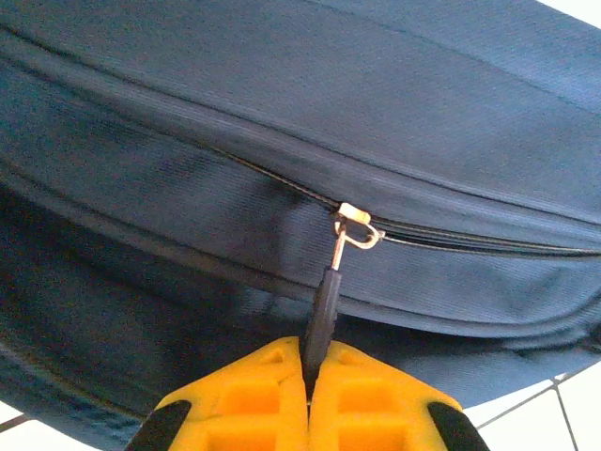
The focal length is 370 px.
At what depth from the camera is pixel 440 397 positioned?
0.218 feet

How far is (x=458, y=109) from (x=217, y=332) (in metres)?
0.12

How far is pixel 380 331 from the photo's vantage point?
0.14 meters

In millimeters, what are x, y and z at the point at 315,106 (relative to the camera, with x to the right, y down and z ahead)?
(6, -40, 121)

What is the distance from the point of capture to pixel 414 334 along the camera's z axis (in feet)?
0.47

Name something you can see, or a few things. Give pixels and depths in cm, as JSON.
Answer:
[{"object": "silver slider", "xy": [357, 224], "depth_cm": 11.8}]

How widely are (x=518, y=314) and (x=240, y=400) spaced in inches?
4.67

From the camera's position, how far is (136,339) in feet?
0.41

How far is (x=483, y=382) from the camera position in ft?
0.46

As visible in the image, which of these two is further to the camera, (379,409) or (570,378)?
(570,378)

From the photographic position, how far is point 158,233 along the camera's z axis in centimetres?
11.9

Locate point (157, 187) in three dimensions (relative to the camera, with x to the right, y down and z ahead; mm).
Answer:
(-45, -13, 117)

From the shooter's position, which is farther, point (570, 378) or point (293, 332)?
point (570, 378)

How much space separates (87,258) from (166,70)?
0.07 meters

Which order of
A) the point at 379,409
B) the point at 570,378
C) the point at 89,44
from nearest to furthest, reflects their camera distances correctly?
the point at 379,409 → the point at 89,44 → the point at 570,378

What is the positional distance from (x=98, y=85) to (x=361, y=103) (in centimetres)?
8.2

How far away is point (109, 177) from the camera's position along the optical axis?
0.380 ft

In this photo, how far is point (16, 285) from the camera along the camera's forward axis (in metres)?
0.12
